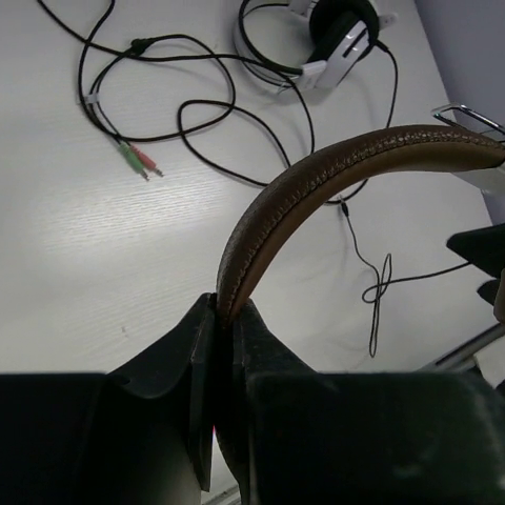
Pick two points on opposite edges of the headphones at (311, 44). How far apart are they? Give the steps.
Physical size ≈ 19.9 cm
Endpoints: (235, 44), (377, 44)
Apparent size = 377 - 235 = 142 px
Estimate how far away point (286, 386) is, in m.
0.033
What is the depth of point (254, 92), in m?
0.549
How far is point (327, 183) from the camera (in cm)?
11.5
